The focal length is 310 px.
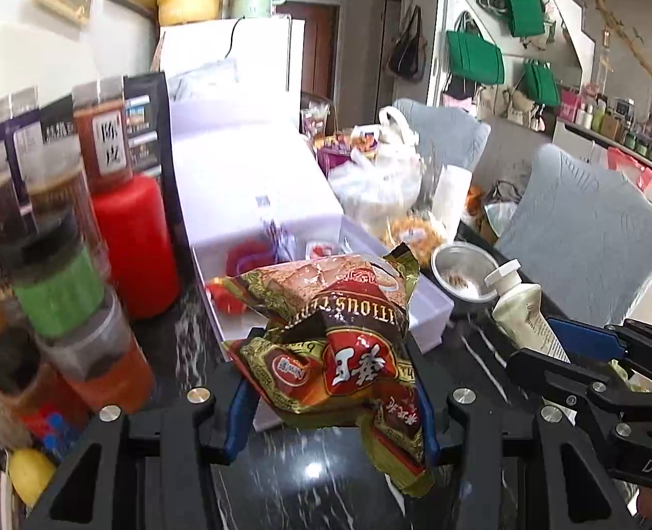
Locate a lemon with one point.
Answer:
[30, 474]

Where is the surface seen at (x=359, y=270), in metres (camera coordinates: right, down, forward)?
(0.011, 0.002, 0.098)

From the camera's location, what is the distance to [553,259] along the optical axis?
1.876ft

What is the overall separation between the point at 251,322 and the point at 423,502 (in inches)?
9.95

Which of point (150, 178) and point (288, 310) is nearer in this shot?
point (288, 310)

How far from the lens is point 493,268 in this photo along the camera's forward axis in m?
0.363

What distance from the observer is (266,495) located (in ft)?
0.617

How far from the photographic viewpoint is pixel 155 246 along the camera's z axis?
0.299 metres

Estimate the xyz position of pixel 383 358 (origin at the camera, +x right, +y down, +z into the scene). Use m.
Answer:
(0.014, 0.023, 0.074)

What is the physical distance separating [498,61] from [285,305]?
2.263 meters

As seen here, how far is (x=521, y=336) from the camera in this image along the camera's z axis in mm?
123

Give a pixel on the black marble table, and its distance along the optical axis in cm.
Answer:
(309, 510), 18.1 cm

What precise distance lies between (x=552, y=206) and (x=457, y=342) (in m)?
0.518

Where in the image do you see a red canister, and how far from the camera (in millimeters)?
(138, 242), 277 millimeters

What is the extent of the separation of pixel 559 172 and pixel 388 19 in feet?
9.368

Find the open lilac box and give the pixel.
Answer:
(423, 318)

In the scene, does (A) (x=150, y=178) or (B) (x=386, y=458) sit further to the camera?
(A) (x=150, y=178)

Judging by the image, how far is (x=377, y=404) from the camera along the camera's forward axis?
0.254ft

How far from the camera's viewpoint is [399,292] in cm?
10.0

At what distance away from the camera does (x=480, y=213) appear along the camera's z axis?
1.921 meters

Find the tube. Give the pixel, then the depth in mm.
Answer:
[524,313], 126 mm

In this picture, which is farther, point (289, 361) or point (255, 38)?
point (255, 38)
